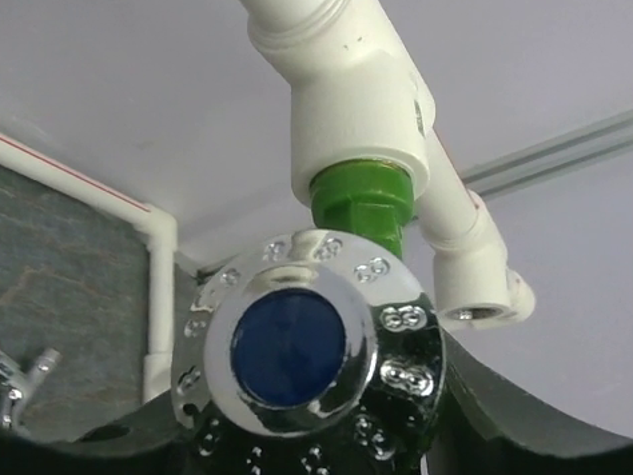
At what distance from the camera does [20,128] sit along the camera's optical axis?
1.715 feet

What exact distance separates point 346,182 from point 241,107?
407 mm

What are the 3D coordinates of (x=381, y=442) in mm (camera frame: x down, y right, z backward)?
(25, 8, -63)

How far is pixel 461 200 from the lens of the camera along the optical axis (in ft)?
0.739

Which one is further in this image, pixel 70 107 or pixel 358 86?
pixel 70 107

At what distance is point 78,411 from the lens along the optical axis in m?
0.472

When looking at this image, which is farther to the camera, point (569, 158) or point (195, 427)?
point (569, 158)

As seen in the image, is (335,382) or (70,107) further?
(70,107)

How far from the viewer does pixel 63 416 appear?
0.460m

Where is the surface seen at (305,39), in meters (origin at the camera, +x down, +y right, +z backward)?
(-0.049, -0.003, -0.130)

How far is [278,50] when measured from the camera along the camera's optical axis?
0.133 metres

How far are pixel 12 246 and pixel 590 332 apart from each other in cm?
52.0

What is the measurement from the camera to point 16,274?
18.42 inches

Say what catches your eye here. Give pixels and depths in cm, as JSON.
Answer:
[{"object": "tee-seated green faucet", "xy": [309, 359], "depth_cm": 6.5}]

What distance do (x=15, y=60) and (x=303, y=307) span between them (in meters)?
0.505

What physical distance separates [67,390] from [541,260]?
0.462 meters

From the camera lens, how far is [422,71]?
1.576 feet

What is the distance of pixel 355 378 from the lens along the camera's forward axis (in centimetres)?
6.3
